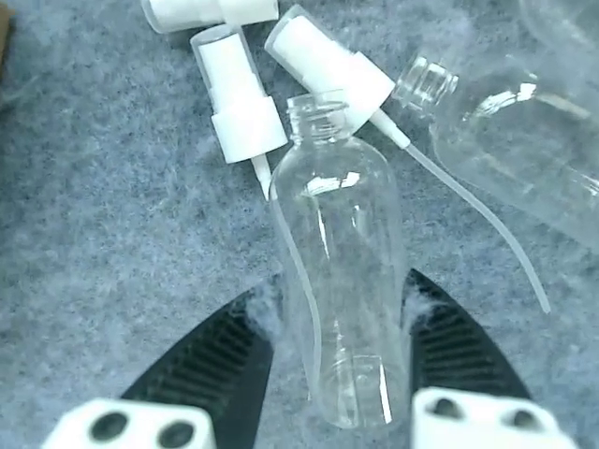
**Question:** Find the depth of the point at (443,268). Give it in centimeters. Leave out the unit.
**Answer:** 16.7

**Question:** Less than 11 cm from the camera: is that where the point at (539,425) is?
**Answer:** yes

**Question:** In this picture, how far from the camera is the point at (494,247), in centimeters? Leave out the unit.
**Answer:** 16.4

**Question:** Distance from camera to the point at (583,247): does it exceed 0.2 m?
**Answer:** no

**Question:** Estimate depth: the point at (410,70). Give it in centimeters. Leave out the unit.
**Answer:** 14.9

